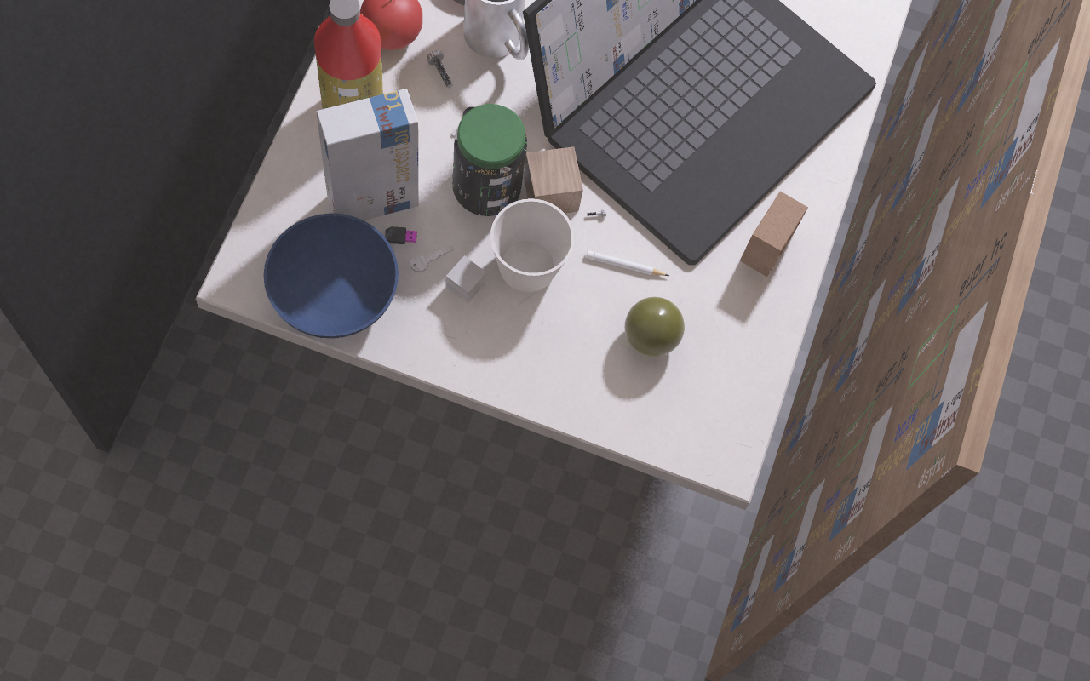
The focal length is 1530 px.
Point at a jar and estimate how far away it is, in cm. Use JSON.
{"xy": [489, 159], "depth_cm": 156.8}
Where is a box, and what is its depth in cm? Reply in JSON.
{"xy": [773, 233], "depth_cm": 162.6}
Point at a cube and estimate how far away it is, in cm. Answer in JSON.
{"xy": [466, 279], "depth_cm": 162.3}
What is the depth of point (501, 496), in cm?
249.0
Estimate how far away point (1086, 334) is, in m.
2.673
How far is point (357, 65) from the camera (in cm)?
156.6
